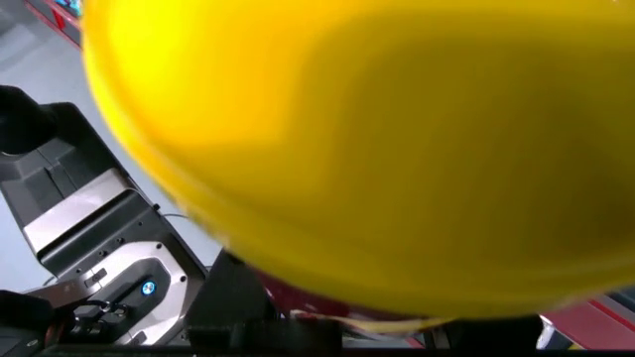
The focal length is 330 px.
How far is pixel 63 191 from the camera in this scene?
20.77 inches

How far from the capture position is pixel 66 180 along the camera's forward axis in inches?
21.00

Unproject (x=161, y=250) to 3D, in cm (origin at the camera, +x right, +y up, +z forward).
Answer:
(-27.9, -12.5, 59.1)

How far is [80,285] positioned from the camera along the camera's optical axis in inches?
21.26

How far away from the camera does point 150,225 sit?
23.36 inches

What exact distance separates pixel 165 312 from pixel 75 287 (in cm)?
14.7

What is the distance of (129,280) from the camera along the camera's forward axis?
1.874 feet

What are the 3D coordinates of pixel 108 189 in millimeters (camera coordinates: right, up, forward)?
(-345, -15, 543)

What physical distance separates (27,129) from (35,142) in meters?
0.03

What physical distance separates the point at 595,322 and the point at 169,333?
1.906ft

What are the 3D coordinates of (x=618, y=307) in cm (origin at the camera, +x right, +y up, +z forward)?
(17.3, -7.3, 18.9)

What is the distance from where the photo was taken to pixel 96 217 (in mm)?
532

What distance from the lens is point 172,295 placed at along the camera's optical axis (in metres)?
0.59

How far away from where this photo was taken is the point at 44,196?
52.2 cm

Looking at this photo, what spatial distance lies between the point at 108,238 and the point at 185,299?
16.9cm

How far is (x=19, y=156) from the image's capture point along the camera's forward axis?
1.709 feet

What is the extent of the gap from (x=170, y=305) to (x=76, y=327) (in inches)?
5.33

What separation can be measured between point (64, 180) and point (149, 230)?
153mm
